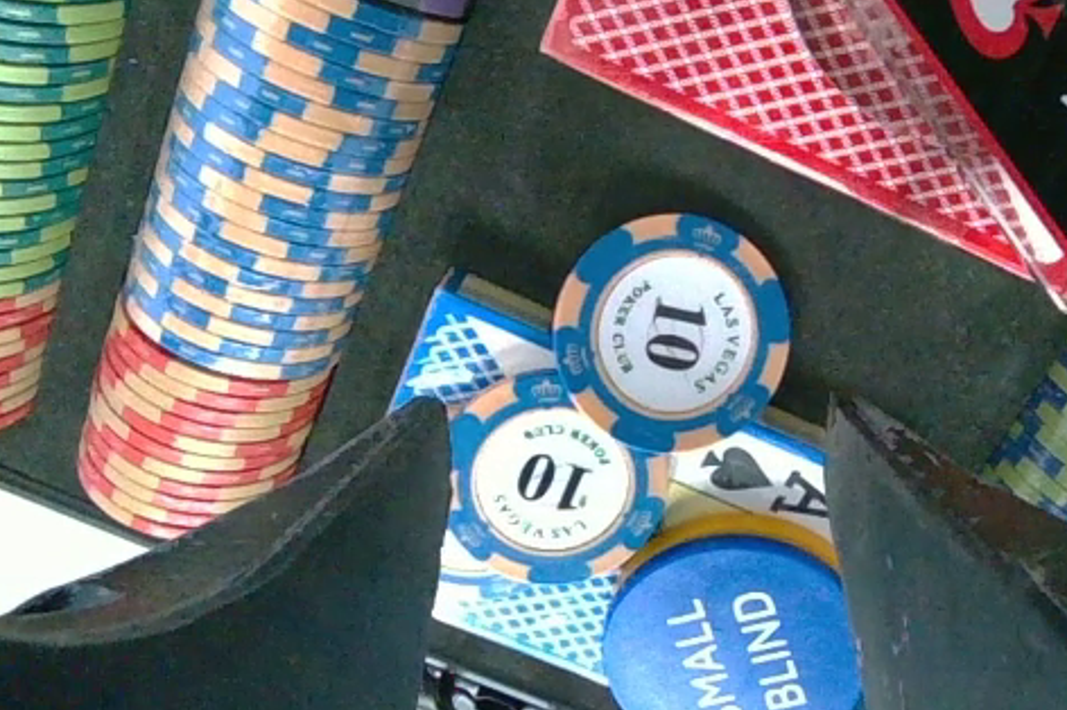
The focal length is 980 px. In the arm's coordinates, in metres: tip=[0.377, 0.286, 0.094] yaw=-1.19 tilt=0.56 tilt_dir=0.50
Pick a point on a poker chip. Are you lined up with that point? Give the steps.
Poker chip: pixel (554, 491)
Where the gripper would land: (640, 377)
Offset right in the picture ≈ -0.015 m
Offset up in the picture ≈ -0.021 m
Picture right, in the arm's axes = (cos(yaw), sin(yaw)) = (cos(-1.19), sin(-1.19)) = (0.372, -0.928)
Picture up, in the arm's axes = (-sin(yaw), cos(yaw)) = (0.928, 0.372)
Move = offset right · picture right + offset up · picture up = -0.015 · (0.372, -0.928) + (-0.021) · (0.928, 0.372) = (-0.025, 0.006) m
Target = tip + move = (0.377, 0.286) + (-0.025, 0.006) = (0.352, 0.292) m
Length of the move = √((-0.025)² + 0.006²) = 0.026 m
Lined up (within 0.02 m)? 0.026 ≥ 0.02, so no
